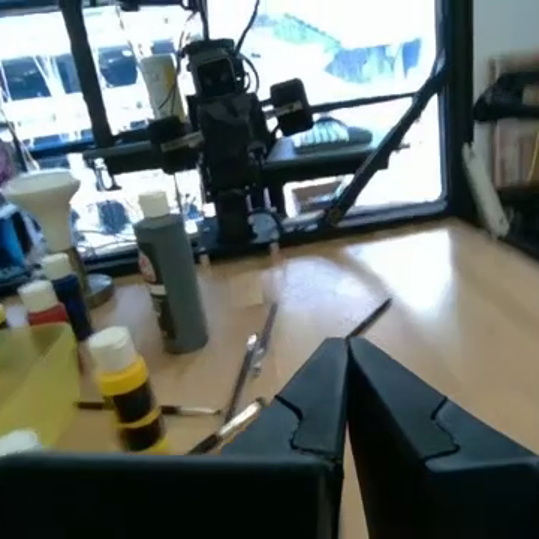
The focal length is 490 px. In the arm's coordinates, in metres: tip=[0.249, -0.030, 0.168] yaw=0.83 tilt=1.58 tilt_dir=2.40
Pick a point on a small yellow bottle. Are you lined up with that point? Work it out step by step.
Small yellow bottle: pixel (126, 391)
Spot straight below the gripper: below the picture
Gap right in the picture: about -0.138 m
Gap up in the picture: about 0.186 m
Picture right, in the arm's axes = (cos(yaw), sin(yaw)) = (cos(0.83), sin(0.83)) = (0.675, 0.738)
Picture up, in the arm's axes = (-sin(yaw), cos(yaw)) = (-0.738, 0.675)
Move = gap right * picture right + gap up * picture up = -0.138 * (0.675, 0.738) + 0.186 * (-0.738, 0.675) = (-0.230, 0.024) m
New position = tip + move = (0.249, -0.030) + (-0.230, 0.024) = (0.019, -0.006) m
Length of the move = sqrt((-0.230)^2 + 0.024^2) = 0.231 m
Lined up (within 0.02 m)? 0.231 >= 0.02, so no
